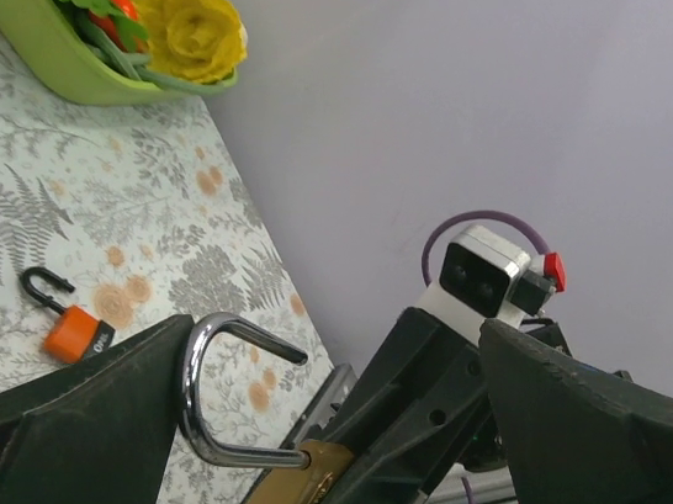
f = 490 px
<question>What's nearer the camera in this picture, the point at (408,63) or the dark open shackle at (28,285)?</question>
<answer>the dark open shackle at (28,285)</answer>
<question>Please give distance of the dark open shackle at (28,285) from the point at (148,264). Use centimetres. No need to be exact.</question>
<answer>~15cm</answer>
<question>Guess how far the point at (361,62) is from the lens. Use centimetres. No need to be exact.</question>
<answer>~74cm</answer>
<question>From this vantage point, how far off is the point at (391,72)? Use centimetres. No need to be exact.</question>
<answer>~73cm</answer>
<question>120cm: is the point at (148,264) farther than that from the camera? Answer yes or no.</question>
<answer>no</answer>
